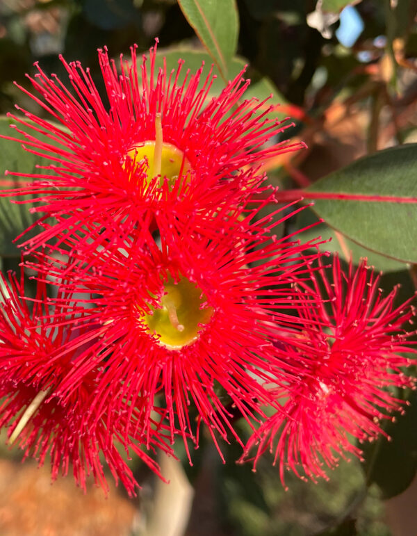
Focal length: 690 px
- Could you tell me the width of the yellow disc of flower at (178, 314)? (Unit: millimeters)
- ~11 millimeters.
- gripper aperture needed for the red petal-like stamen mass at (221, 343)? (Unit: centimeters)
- ~4.0 centimeters.
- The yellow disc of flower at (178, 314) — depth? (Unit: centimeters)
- ~11.6 centimeters.
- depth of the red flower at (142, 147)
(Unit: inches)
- ~4.6 inches.
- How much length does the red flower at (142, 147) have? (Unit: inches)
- ~1.8 inches.
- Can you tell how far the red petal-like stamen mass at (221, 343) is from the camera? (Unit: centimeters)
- ~11.0 centimeters.
